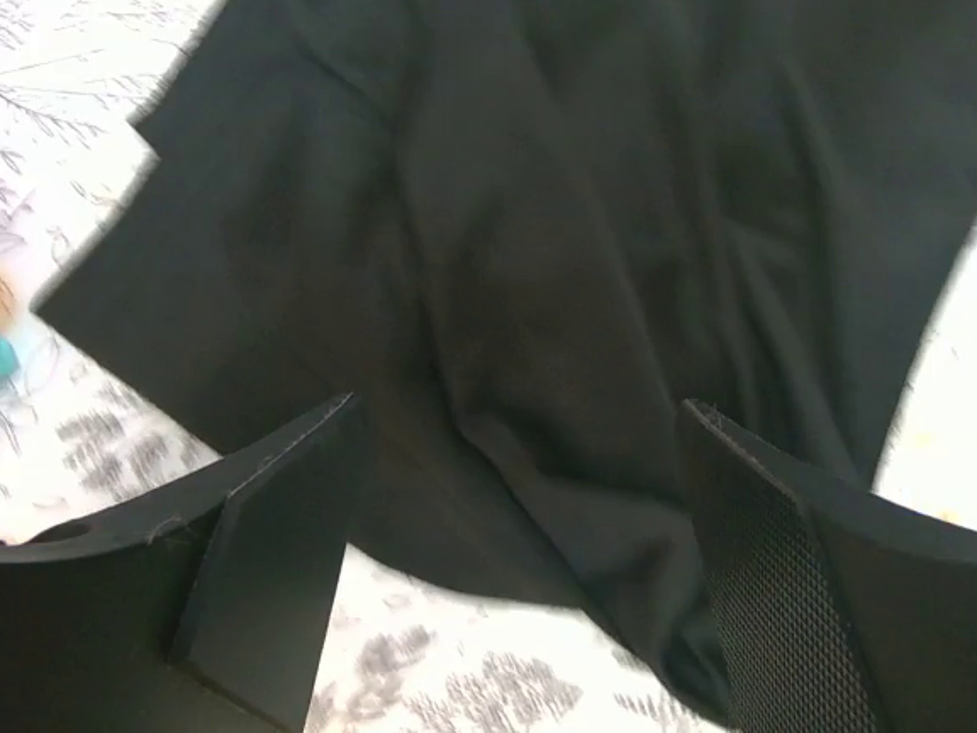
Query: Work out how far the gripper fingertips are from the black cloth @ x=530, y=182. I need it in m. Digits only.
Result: 0.102
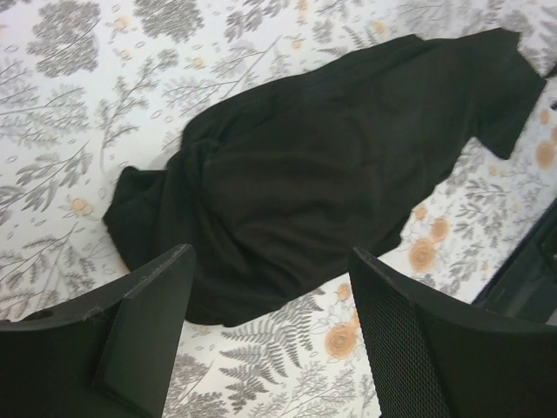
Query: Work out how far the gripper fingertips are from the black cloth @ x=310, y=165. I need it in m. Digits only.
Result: 0.164
